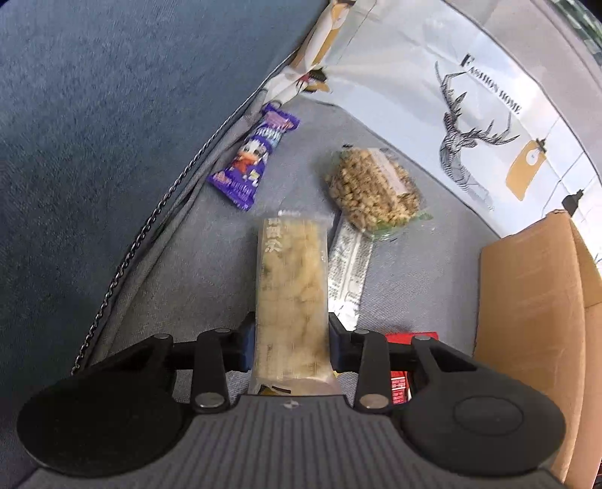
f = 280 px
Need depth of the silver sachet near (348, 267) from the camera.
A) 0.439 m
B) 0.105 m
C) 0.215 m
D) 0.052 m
C) 0.215 m
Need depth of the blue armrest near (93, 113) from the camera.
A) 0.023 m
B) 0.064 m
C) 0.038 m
B) 0.064 m
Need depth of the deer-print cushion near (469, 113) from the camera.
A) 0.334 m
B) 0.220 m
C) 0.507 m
A) 0.334 m
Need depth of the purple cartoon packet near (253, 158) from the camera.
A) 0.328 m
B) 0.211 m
B) 0.211 m
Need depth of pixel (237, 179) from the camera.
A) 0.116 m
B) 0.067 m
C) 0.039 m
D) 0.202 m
D) 0.202 m
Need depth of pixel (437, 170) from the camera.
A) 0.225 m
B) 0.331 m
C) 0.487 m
B) 0.331 m
